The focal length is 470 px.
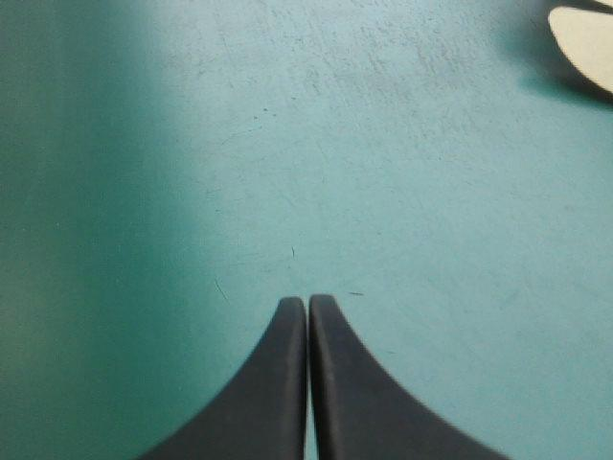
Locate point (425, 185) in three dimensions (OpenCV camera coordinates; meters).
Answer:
(0.095, -0.016, 0.368)

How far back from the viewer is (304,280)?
308 millimetres

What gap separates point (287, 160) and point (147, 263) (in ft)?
0.44

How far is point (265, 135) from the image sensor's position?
393 millimetres

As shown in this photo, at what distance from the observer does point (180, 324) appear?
28.5 cm

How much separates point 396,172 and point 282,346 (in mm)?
299

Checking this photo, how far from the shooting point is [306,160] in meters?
0.38

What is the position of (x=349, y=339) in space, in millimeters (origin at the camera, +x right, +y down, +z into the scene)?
(9, 26, 93)

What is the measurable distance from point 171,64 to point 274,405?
16.77 inches

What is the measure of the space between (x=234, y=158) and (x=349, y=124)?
4.16 inches

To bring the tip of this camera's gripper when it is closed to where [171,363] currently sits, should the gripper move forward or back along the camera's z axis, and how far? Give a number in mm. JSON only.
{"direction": "forward", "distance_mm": 149}

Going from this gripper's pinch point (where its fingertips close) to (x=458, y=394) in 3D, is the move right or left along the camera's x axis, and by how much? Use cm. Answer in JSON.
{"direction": "right", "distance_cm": 8.6}

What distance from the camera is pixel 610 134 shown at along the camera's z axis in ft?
1.36

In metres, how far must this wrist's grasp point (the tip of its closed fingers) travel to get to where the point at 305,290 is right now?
0.18

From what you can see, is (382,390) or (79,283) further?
(79,283)

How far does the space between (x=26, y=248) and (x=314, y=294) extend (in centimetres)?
19.1

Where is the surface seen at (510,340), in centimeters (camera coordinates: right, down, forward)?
(12.6, 8.2, 29.0)

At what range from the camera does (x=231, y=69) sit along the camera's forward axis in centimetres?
44.8

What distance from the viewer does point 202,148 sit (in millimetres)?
380

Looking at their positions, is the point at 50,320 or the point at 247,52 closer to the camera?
the point at 50,320

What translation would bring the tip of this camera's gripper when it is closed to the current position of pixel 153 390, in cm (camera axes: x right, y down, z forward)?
(-8.3, 6.9, 14.0)

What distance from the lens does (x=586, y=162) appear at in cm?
39.2

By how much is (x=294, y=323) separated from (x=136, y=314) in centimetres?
21.6

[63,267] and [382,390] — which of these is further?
[63,267]

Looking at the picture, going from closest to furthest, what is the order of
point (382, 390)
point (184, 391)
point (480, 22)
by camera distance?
1. point (382, 390)
2. point (184, 391)
3. point (480, 22)

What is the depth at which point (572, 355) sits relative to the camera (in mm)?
286

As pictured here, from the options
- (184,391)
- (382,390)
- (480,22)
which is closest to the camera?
(382,390)
